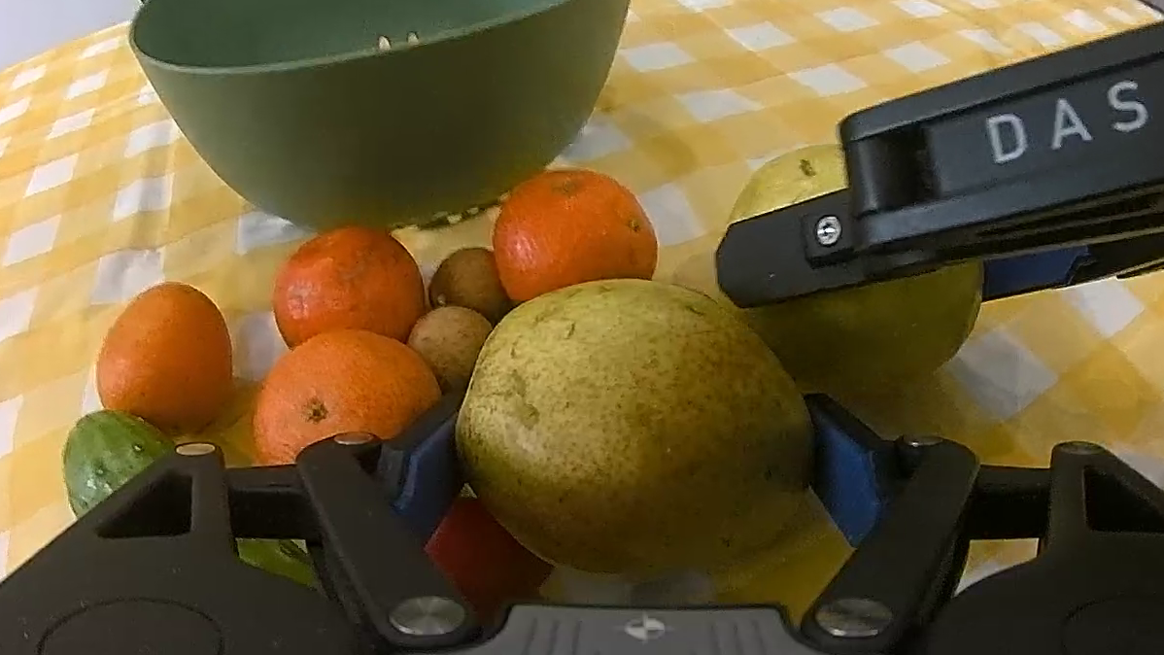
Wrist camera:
**Question:** Which object lies further away from the lens, the cucumber or the green bowl?
**Answer:** green bowl

**Question:** Pick the farther one: the red fruit or the speckled yellow-green pear.
**Answer:** red fruit

**Question:** Would the speckled yellow-green pear make it through a 10 cm-wide passage?
**Answer:** Yes.

**Question:** What's the 3D distance the green bowl at (389,69) to the red fruit at (481,552)? Answer in cm. Round it. Just the number.
**Answer:** 12

